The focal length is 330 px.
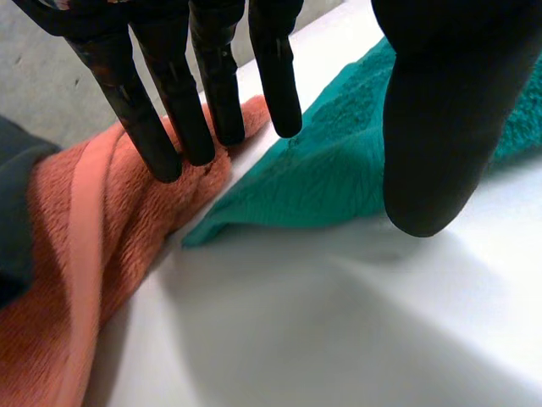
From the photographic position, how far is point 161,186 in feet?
0.56

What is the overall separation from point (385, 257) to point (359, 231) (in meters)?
0.02

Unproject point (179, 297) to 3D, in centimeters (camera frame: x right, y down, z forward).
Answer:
(-4.0, 3.9, 14.3)

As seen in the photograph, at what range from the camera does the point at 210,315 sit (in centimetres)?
12.8

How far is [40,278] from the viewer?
0.12 m

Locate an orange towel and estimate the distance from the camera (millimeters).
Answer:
(77, 255), 130 millimeters

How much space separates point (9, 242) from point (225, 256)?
0.08 m

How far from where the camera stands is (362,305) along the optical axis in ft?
0.34

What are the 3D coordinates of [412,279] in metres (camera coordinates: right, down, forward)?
(0.044, 0.023, 0.104)

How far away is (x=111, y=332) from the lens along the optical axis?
0.469 feet

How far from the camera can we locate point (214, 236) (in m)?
0.17

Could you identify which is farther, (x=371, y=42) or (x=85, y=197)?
(x=371, y=42)

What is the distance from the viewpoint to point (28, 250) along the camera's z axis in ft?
0.39

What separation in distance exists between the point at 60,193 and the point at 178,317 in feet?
0.24

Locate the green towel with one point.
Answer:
[339,170]

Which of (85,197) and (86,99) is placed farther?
(86,99)

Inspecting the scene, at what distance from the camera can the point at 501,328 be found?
3.28 inches

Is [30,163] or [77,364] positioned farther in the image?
[30,163]
